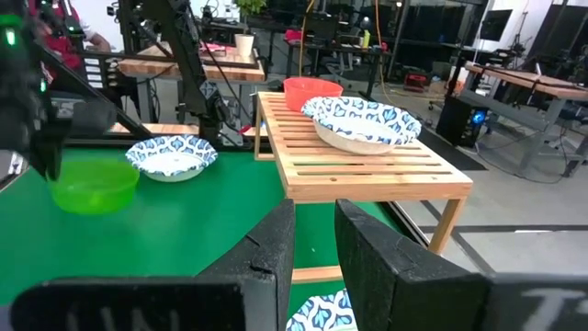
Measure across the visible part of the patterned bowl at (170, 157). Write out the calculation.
Actual span ≈ 16.1 cm
Opposite edges: (131, 162), (217, 155)
Span in pixels = √((217 - 131)² + (162 - 155)²) = 86 px
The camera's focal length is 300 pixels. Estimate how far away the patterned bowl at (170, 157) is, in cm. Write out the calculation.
Depth = focal length × actual span / span in pixels = 300 × 16.1 / 86 = 56.2 cm
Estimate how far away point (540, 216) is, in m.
2.106
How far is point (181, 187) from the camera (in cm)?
56.9
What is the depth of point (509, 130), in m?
3.026
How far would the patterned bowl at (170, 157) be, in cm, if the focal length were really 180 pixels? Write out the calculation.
Depth = focal length × actual span / span in pixels = 180 × 16.1 / 86 = 33.7 cm
